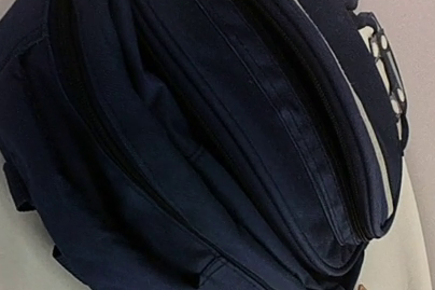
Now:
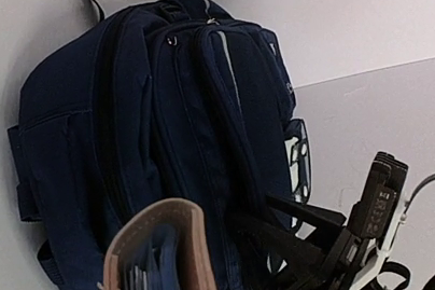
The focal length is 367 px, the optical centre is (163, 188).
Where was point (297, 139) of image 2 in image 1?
[373, 30]
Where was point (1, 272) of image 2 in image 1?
[9, 282]
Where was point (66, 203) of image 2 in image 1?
[45, 171]
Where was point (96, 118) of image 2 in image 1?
[55, 41]
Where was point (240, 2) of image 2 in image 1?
out of view
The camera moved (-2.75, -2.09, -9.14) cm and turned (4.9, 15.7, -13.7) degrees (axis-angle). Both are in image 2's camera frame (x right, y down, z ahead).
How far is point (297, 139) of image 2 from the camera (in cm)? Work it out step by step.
Match in image 1: (373, 30)
Lens distortion: too large to triangulate
Depth ≈ 43.4 cm
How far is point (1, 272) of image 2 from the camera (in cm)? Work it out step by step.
Match in image 1: (9, 282)
Lens distortion: too large to triangulate
Depth ≈ 24.5 cm
